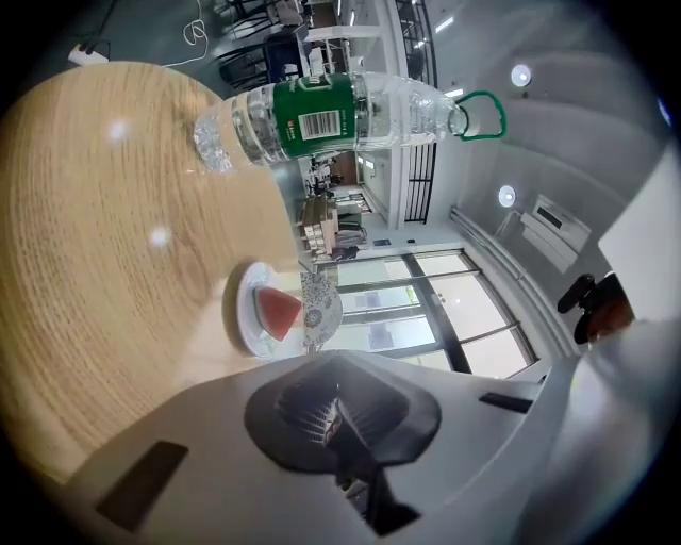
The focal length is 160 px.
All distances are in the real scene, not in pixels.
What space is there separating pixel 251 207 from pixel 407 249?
401.8 cm

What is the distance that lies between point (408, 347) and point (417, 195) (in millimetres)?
3893

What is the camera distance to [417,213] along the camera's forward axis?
4.275m

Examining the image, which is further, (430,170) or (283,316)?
(430,170)

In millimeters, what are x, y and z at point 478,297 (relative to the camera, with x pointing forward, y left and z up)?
(2786, -3039, -508)

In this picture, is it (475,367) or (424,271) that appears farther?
(424,271)

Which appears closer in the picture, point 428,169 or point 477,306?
point 477,306

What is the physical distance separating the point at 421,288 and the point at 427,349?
4.106ft

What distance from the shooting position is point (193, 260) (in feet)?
0.382

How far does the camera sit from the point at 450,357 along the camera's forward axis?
7.012 feet

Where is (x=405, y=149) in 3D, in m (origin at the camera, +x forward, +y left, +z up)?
(3.039, -1.614, 2.918)

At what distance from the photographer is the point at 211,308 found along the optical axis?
0.134 metres

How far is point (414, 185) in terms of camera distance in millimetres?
3773

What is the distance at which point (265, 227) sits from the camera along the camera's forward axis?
277mm

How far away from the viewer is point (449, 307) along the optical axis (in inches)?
109.66

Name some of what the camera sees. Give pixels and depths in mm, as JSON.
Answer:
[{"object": "wedge", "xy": [280, 312], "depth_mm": 218}, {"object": "plate", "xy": [243, 320], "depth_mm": 178}]

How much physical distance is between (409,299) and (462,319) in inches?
44.32

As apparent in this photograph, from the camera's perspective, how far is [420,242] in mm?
3769
